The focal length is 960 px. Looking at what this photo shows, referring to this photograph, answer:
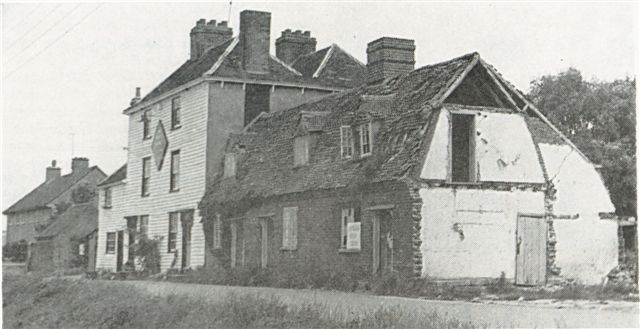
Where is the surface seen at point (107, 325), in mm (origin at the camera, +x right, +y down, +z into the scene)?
(-3850, 2917, 17484)

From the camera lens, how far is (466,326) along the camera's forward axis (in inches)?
525

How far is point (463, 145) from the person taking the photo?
25.0 m

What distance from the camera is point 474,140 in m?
24.4

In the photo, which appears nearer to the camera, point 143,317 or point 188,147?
point 143,317

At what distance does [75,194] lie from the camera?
45719mm

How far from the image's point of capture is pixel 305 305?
17.0 m

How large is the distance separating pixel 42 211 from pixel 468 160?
24.8 m

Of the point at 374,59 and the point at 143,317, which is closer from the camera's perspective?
the point at 143,317

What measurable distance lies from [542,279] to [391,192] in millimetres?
4398

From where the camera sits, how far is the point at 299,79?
35.1 m

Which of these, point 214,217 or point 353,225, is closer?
point 353,225

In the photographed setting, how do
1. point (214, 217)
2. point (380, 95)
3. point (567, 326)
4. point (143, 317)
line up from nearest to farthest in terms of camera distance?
point (567, 326) < point (143, 317) < point (380, 95) < point (214, 217)

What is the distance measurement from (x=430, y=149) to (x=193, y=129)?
13405 millimetres

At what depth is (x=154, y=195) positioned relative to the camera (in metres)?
38.0

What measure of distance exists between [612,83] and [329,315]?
628cm

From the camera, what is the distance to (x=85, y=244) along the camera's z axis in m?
44.9

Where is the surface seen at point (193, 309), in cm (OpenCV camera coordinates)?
(-221, 253, 1686)

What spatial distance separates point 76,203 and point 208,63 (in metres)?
13.8

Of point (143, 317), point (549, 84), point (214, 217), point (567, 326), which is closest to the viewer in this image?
point (567, 326)

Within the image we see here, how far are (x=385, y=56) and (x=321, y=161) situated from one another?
3735 mm

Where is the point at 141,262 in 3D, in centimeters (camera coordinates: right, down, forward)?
(-690, 379, 3728)

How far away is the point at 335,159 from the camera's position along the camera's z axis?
2669cm
